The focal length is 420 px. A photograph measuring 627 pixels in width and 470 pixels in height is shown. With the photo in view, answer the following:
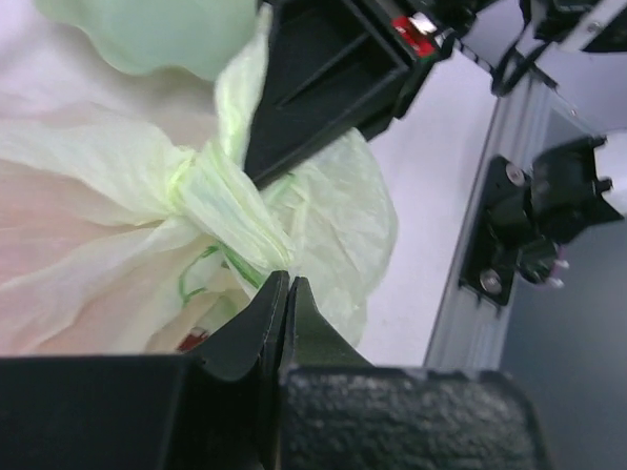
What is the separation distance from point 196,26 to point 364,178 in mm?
345

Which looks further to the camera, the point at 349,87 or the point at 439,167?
the point at 439,167

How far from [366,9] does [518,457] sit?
186 millimetres

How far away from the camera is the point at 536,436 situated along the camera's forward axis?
0.030 meters

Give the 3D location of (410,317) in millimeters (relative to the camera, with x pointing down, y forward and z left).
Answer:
(87, 440, -103)

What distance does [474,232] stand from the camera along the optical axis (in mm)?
497

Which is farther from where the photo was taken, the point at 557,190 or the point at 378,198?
the point at 557,190

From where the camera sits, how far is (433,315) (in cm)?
45.2

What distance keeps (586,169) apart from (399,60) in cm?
30.9

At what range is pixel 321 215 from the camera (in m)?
0.178

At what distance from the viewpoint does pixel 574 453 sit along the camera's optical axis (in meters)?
0.473

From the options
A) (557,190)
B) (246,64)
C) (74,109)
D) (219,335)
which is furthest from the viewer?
(557,190)

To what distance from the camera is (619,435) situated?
507 mm

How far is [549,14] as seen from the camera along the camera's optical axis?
21.0 cm

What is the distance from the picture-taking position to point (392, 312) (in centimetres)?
43.3

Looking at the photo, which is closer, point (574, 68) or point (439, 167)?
point (439, 167)

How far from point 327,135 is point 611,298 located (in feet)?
1.910

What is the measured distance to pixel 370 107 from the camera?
180mm

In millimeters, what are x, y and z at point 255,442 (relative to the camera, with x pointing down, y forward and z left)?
(31, 60, 9)

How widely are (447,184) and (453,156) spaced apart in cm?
4.5

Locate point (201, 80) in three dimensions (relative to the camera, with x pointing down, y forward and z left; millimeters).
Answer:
(-159, 423, 115)

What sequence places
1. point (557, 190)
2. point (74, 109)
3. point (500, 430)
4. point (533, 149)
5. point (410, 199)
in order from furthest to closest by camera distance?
point (533, 149)
point (410, 199)
point (557, 190)
point (74, 109)
point (500, 430)

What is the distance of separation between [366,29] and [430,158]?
362mm
